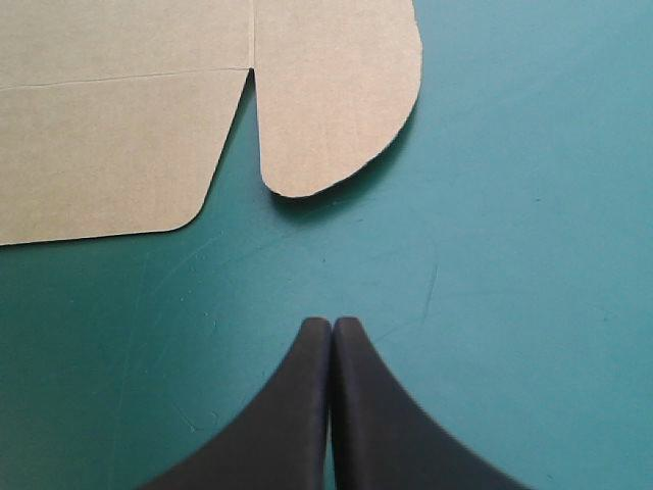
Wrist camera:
Compute the depth difference, the point at (458, 26) minus the point at (337, 180). Measure in centimeters. Return JSON.
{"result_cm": 4.8}

Tell me the distance between the point at (280, 315) and the point at (91, 320). Measure in centimeters. Return JSON.
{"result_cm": 8.5}

whats closer to the camera the point at (402, 450) or the point at (367, 48)
Return JSON.
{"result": "point at (402, 450)"}

What distance separates the point at (91, 320) from the camera, in centimeters? Return JSON.
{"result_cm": 22.9}

whether the point at (280, 315) is farther from the viewer than the point at (270, 419)
Return JSON.
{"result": true}

